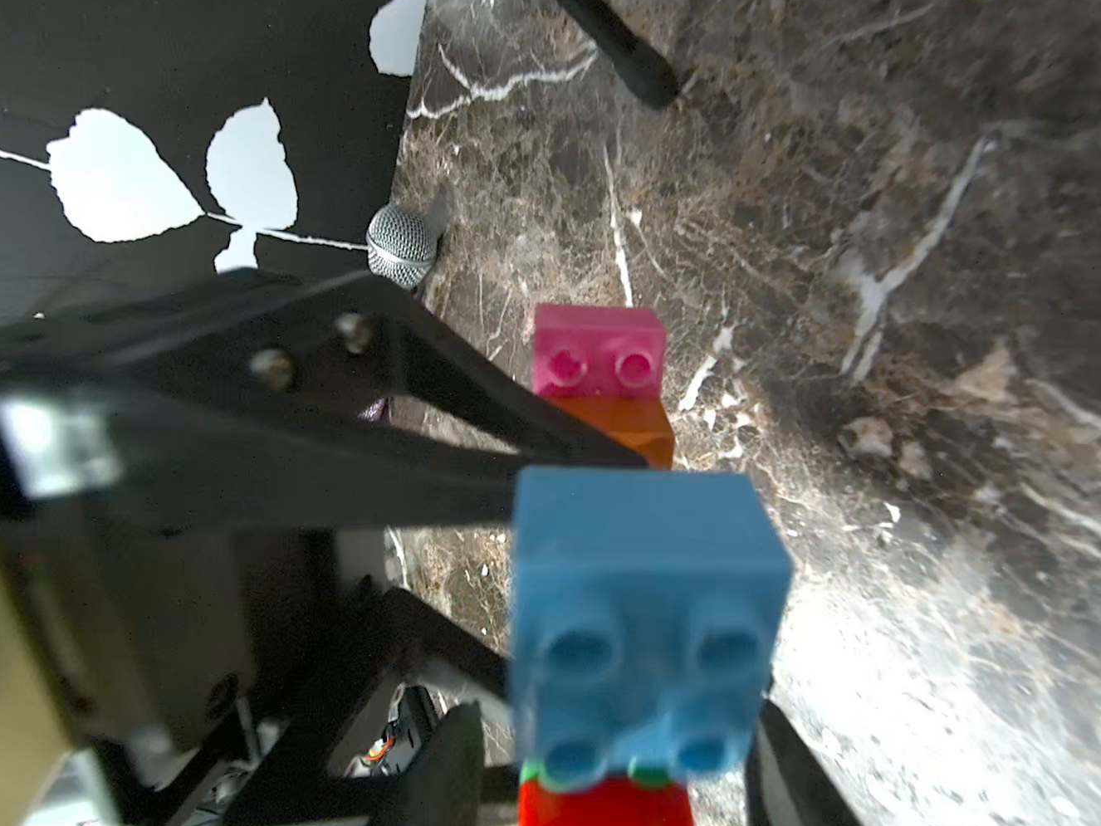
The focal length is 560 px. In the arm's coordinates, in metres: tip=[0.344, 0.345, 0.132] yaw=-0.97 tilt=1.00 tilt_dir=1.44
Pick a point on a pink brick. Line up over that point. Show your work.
Pink brick: pixel (595, 346)
Going straight down, the gripper lands at: (896, 627)
Offset right in the image ≈ -0.024 m
Offset up in the image ≈ 0.070 m
Image right, in the arm's axes = (cos(yaw), sin(yaw)) = (cos(-0.97), sin(-0.97)) = (0.565, -0.825)
Image up, in the arm's axes = (-sin(yaw), cos(yaw)) = (0.825, 0.565)
Move = offset right · image right + offset up · image up = -0.024 · (0.565, -0.825) + 0.070 · (0.825, 0.565) = (0.044, 0.059) m
Goal = tip + move = (0.344, 0.345) + (0.044, 0.059) = (0.388, 0.404) m
Distance to move = √(0.044² + 0.059²) = 0.074 m
Lined up before moving (within 0.02 m)? 0.074 ≥ 0.02, so no
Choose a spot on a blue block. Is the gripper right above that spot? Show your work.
Blue block: pixel (650, 554)
Going straight down, the gripper lands at: (896, 627)
Offset right in the image ≈ 0.031 m, ignoring height (the point only appears left of the landing spot because of the viewpoint)
Offset up in the image ≈ 0.031 m
Image right, in the arm's axes = (cos(yaw), sin(yaw)) = (cos(-0.97), sin(-0.97)) = (0.565, -0.825)
Image up, in the arm's axes = (-sin(yaw), cos(yaw)) = (0.825, 0.565)
Move = offset right · image right + offset up · image up = 0.031 · (0.565, -0.825) + 0.031 · (0.825, 0.565) = (0.043, -0.008) m
Goal = tip + move = (0.344, 0.345) + (0.043, -0.008) = (0.387, 0.337) m
Distance to move = √(0.043² + (-0.008)²) = 0.044 m
Lined up (within 0.02 m)? 0.044 ≥ 0.02, so no
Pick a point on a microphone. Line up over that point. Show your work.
Microphone: pixel (402, 239)
Going straight down, the gripper lands at: (896, 627)
Offset right in the image ≈ -0.309 m
Offset up in the image ≈ 0.205 m
Image right, in the arm's axes = (cos(yaw), sin(yaw)) = (cos(-0.97), sin(-0.97)) = (0.565, -0.825)
Image up, in the arm's axes = (-sin(yaw), cos(yaw)) = (0.825, 0.565)
Move = offset right · image right + offset up · image up = -0.309 · (0.565, -0.825) + 0.205 · (0.825, 0.565) = (-0.005, 0.371) m
Goal = tip + move = (0.344, 0.345) + (-0.005, 0.371) = (0.339, 0.716) m
Distance to move = √((-0.005)² + 0.371²) = 0.371 m
Lined up before moving (within 0.02 m)? 0.371 ≥ 0.02, so no
